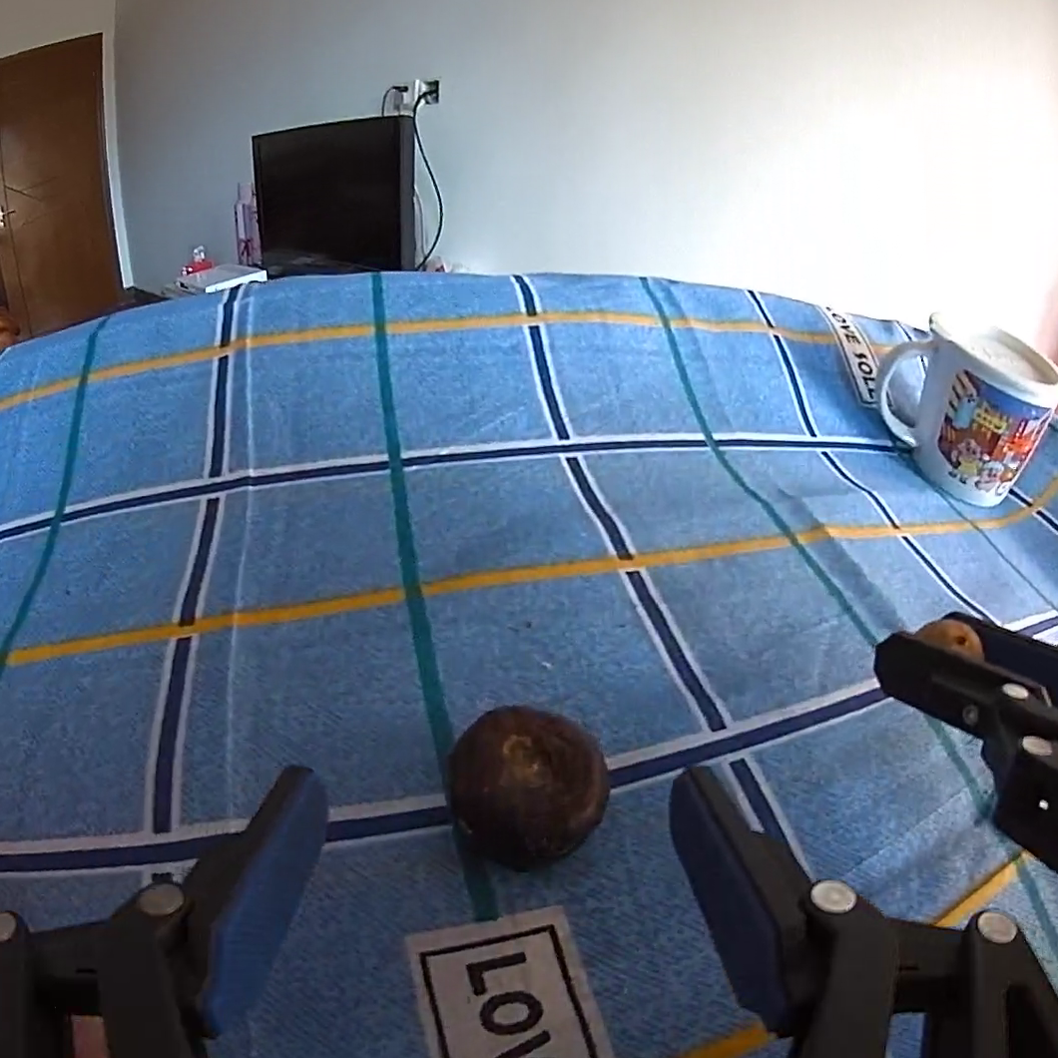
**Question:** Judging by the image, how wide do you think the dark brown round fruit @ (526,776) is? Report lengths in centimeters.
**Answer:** 3.6 centimeters

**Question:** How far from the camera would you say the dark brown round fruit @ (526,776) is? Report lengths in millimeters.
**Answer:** 132 millimeters

